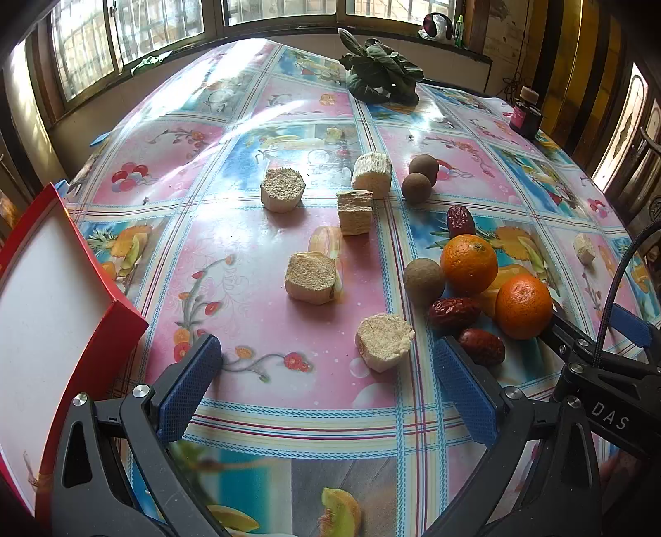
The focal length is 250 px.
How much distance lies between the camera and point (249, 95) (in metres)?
0.274

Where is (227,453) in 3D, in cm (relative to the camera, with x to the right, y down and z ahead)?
(-4.4, 8.0, 8.3)

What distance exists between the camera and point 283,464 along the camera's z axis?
8.2cm

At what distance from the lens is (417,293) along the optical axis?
11.8 cm

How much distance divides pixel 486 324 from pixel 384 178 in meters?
0.109

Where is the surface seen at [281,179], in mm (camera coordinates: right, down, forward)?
(-31, -60, 159)

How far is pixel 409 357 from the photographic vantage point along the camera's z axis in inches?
4.35

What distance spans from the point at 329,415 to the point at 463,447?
65 millimetres

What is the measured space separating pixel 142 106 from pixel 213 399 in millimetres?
384

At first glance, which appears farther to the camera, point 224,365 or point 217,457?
point 224,365

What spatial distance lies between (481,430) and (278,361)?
0.293 feet

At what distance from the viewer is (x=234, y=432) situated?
0.089m

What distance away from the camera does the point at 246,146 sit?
22.2 cm

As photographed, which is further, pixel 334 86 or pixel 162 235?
pixel 334 86

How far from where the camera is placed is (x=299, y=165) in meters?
0.196

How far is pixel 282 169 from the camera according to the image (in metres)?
0.162

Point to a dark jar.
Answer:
(526, 114)

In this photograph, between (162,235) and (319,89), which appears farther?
(319,89)
